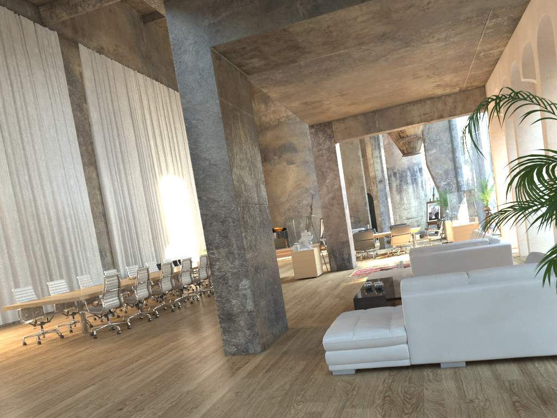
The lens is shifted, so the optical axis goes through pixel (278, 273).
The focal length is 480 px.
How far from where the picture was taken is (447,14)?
201 inches

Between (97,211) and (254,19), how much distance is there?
42.6 feet

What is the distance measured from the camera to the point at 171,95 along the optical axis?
22.3 meters

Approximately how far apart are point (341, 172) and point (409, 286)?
30.7ft

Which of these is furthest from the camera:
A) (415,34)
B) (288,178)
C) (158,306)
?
(288,178)

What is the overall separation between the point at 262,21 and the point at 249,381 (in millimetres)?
3516

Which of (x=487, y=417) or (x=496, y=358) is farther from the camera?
(x=496, y=358)

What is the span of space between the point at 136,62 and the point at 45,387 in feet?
59.7

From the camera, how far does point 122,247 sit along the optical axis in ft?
56.0

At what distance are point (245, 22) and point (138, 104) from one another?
1611 centimetres

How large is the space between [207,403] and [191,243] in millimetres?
18928

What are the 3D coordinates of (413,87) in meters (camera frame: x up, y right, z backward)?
(3.98, 2.89, -10.25)

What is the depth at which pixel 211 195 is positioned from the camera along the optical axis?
5.16 m

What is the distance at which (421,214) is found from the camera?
24.8 meters

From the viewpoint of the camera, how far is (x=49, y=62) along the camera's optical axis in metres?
14.8

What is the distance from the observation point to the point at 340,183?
1237cm

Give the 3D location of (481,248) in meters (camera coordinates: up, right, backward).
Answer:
(0.35, 2.81, -6.64)

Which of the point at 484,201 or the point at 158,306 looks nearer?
the point at 158,306

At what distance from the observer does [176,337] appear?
6.92 metres

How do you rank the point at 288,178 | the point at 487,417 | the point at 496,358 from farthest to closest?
the point at 288,178 > the point at 496,358 > the point at 487,417

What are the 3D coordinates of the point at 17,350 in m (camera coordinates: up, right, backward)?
(-1.30, -4.42, -8.08)

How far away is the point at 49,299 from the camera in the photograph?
26.6 feet

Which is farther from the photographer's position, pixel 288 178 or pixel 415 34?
pixel 288 178
